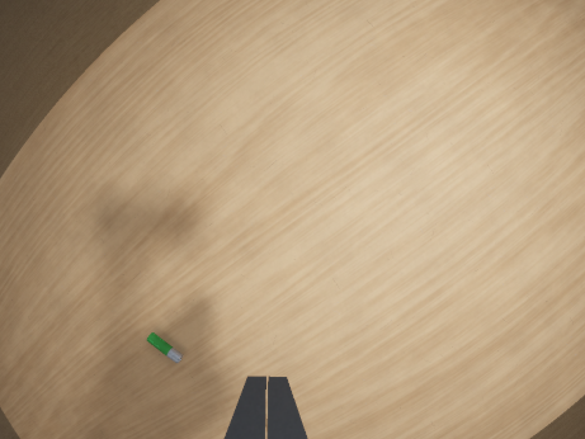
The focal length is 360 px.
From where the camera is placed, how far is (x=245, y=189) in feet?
1.322

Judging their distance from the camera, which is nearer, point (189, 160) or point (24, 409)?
point (189, 160)

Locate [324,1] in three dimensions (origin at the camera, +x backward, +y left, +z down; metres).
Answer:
(-0.391, -0.042, -0.273)

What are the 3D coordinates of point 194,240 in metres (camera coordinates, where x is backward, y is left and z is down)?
(-0.412, 0.116, 0.024)

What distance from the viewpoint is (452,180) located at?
36.8 centimetres

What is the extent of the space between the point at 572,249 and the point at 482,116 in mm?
195

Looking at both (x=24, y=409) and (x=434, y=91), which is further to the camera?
(x=24, y=409)

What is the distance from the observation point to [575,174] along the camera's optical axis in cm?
34.2

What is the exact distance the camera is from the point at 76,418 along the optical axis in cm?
44.5

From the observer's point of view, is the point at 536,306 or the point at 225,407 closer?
the point at 536,306

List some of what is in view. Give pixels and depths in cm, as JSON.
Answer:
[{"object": "battery", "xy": [165, 348], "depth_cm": 40.4}]

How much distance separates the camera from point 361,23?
384 mm

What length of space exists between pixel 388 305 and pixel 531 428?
27.8 centimetres

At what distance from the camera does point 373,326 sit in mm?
379

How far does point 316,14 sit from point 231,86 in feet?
0.458

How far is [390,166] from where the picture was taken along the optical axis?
1.243ft

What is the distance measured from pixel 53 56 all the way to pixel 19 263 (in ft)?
4.976

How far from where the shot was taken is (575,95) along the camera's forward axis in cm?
34.1
